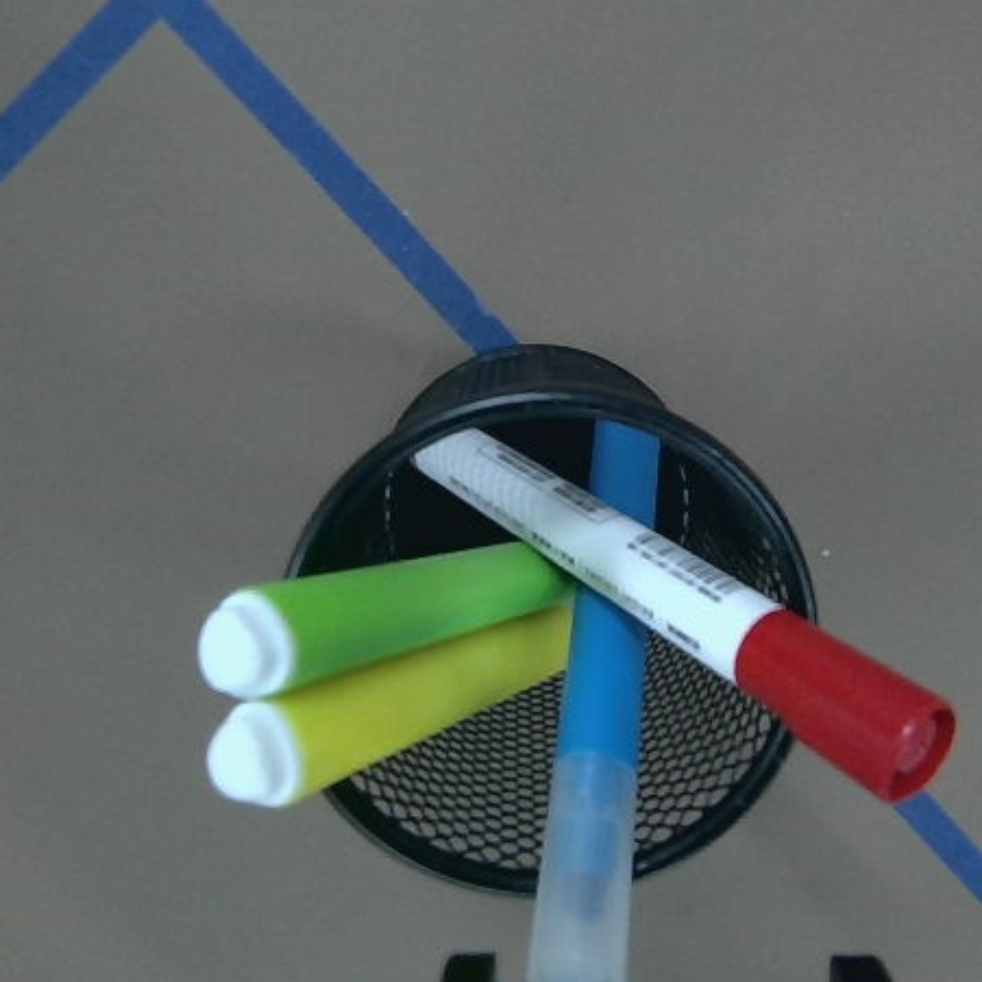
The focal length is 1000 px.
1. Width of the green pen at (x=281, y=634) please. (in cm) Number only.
1.4
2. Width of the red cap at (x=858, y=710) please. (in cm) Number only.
1.5
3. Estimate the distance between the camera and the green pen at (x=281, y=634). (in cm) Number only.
13.8
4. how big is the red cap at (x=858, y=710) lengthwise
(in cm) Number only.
3.2
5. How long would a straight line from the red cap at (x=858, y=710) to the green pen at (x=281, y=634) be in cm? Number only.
8.0
